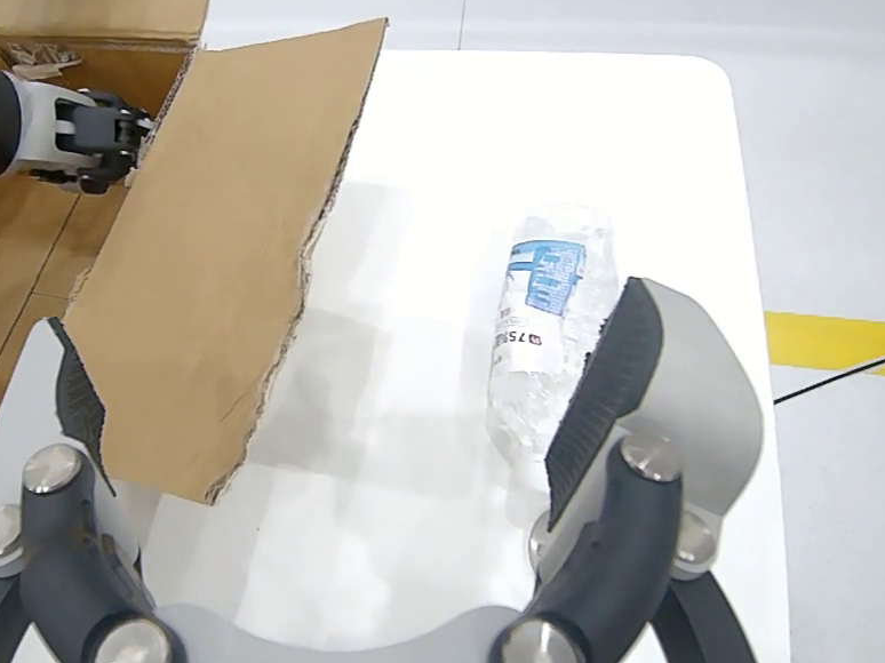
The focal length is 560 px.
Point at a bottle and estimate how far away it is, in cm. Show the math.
Position in the image: (558, 293)
Endpoints: (516, 476), (580, 206)
Apparent span = sqrt((580 - 516)**2 + (476 - 206)**2) = 277 px
Actual span ~ 17.7 cm
Distance = focal length * actual span / apparent span = 560 * 17.7 / 277 = 35.8 cm
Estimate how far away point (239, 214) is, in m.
0.25
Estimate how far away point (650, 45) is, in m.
1.29
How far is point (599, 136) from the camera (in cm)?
44.6
